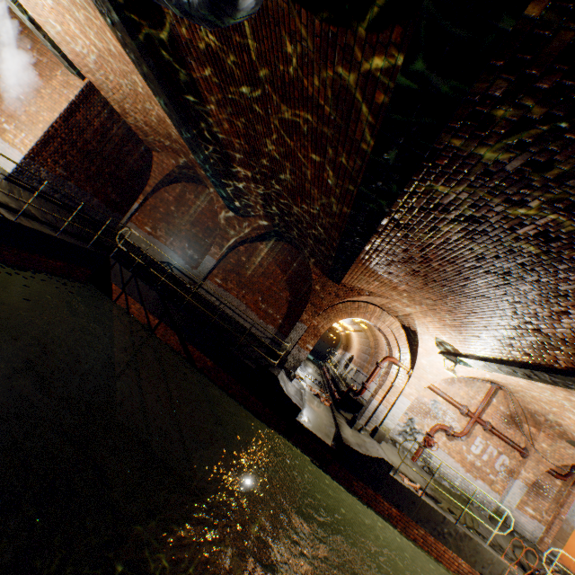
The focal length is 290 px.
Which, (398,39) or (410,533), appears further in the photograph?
(410,533)

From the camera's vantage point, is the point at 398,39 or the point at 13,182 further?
the point at 13,182

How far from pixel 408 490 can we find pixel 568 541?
7.14 m

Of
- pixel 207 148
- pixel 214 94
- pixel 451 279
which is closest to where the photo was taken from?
pixel 214 94

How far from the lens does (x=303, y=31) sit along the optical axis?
310 cm

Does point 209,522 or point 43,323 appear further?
point 43,323

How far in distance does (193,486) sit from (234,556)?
2.30 metres

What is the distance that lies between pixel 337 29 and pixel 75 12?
7.17 meters

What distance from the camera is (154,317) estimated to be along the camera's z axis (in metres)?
10.5

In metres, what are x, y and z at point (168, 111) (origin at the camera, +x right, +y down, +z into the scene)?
(-2.70, -3.99, 6.53)

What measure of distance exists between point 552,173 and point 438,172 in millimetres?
997

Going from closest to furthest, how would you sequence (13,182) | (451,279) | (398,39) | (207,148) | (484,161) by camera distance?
1. (398,39)
2. (484,161)
3. (451,279)
4. (207,148)
5. (13,182)

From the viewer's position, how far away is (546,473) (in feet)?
35.7

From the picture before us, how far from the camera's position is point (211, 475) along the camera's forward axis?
9578 millimetres

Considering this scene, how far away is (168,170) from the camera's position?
1272 cm

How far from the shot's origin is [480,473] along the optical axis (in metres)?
11.0

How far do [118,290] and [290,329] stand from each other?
687 cm

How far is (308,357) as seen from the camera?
3206 cm

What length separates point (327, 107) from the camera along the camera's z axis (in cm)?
372

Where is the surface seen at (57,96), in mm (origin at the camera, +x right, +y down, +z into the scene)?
(-7136, -5935, 8938)

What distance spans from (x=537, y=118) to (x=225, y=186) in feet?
28.7

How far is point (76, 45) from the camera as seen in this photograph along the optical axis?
298 inches

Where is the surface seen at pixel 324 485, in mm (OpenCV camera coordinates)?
(1205, 6401, 9289)
